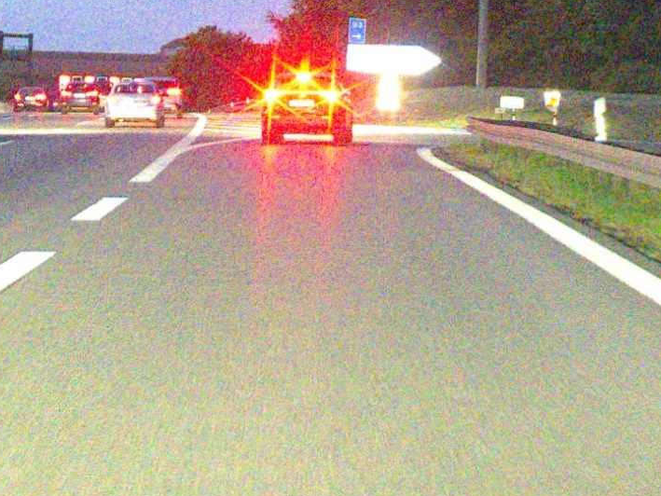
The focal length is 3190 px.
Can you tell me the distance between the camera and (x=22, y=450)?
12.8 metres

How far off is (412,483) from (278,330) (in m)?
6.72

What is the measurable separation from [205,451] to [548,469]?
143 centimetres

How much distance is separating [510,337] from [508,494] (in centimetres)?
675

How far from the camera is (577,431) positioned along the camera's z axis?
13.6 metres

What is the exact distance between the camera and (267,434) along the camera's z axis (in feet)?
43.6

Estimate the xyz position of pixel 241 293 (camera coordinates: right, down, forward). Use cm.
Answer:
(-60, 30, 2173)

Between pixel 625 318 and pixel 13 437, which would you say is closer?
pixel 13 437

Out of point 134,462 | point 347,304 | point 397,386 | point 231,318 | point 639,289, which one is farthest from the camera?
point 639,289

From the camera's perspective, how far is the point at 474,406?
14.6 metres

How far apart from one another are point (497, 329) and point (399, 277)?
4719 mm

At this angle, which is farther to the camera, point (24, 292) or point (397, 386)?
point (24, 292)

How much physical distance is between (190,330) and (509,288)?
4.36 metres

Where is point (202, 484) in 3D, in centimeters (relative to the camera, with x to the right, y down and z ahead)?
(-47, 86, 1177)

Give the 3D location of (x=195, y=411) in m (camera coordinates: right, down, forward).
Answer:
(-0.60, 0.72, 14.18)

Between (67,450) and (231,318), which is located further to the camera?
(231,318)

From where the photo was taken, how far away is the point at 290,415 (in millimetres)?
14088

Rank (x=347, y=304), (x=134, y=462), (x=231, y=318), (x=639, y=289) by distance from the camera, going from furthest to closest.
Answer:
(x=639, y=289), (x=347, y=304), (x=231, y=318), (x=134, y=462)

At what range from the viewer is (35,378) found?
15668 millimetres

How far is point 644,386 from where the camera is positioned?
602 inches

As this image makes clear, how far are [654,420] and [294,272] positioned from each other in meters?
10.1

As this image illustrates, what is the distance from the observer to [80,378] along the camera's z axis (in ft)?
51.6

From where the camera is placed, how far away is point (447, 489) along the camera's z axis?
11607 mm
